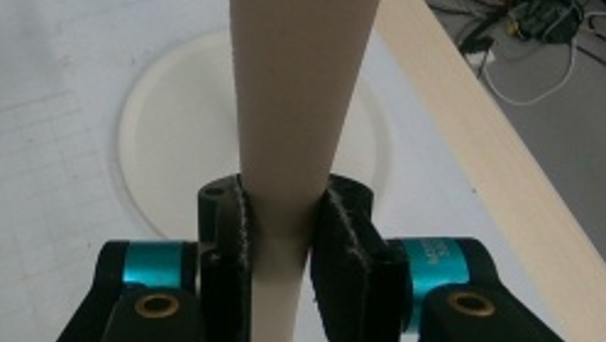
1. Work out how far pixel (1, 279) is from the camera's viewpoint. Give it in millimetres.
327 mm.
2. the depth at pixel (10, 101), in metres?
0.389 m.
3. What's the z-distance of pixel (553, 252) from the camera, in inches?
16.2 in.
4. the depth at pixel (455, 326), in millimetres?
67 mm.
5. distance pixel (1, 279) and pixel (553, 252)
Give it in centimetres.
39.0 cm.
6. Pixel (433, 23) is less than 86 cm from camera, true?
Yes.
